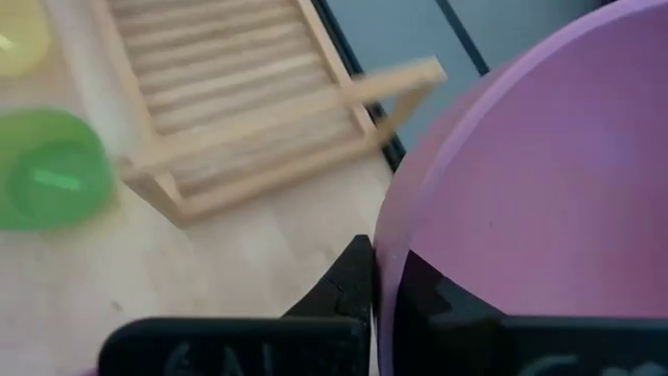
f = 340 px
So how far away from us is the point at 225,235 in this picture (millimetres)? Maybe 362 millimetres.
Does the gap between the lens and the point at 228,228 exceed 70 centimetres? no
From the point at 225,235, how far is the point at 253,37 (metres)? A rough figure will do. 0.26 metres or so.
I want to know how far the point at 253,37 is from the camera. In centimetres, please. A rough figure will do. Its depth is about 43 centimetres.
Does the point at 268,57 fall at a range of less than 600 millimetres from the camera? yes
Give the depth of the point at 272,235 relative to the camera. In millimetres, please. Looks like 374 millimetres.
